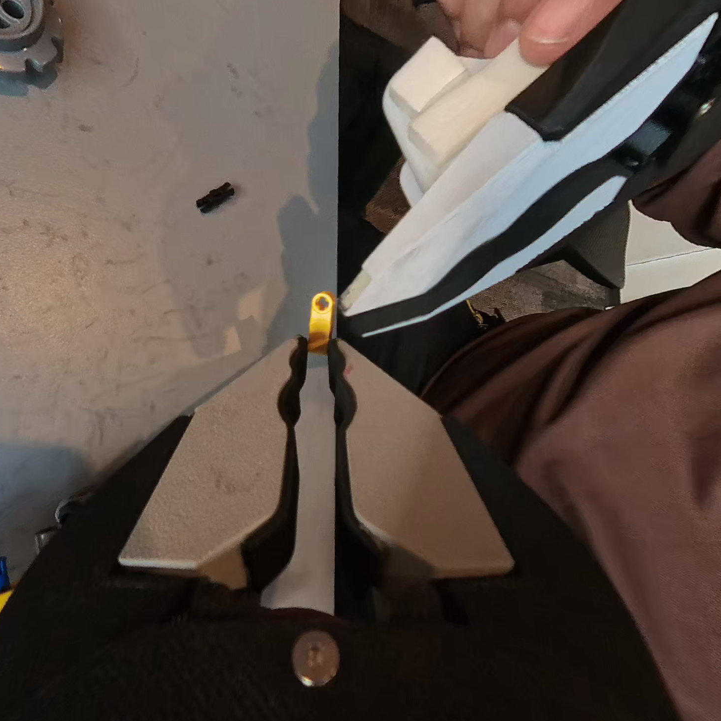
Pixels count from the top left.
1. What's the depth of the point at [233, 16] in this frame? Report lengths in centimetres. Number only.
16.9
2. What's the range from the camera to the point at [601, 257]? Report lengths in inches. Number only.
15.5
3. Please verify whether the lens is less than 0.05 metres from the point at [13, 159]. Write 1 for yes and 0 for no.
0
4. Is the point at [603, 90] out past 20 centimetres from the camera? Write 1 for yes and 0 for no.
0
